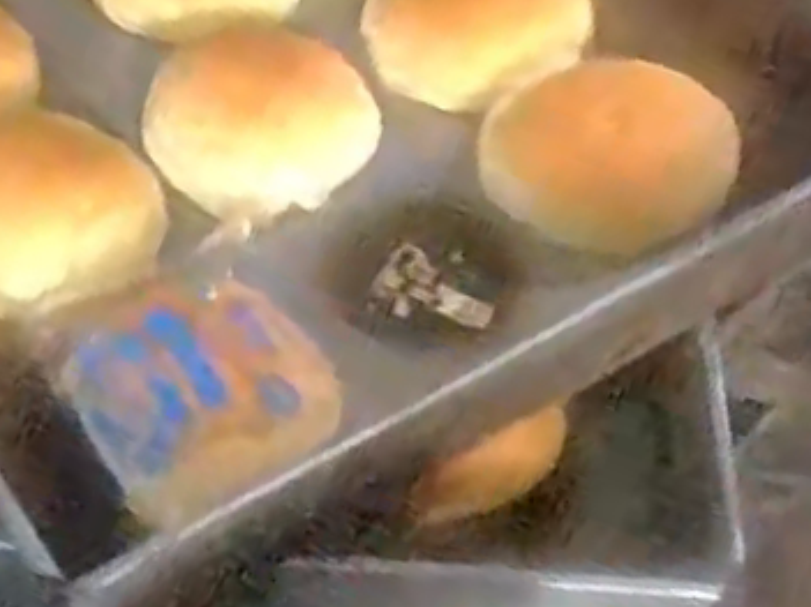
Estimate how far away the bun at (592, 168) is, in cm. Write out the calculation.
Endpoints: (476, 155), (740, 155)
True size ~ 11.1 cm
Size in pixels = 740 - 476 = 264 px
Focal length ~ 1360 px
Depth = focal length * true size / size in pixels = 1360 * 11.1 / 264 = 57.2 cm
